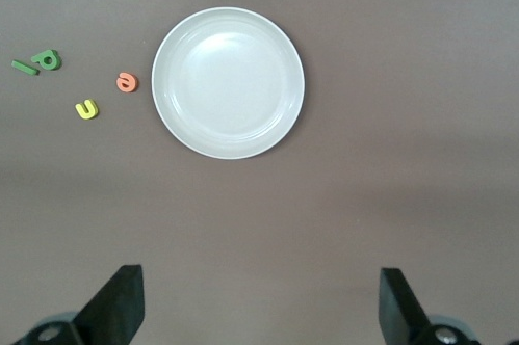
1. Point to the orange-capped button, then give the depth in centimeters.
I can't see the orange-capped button here.
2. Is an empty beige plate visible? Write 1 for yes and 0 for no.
1
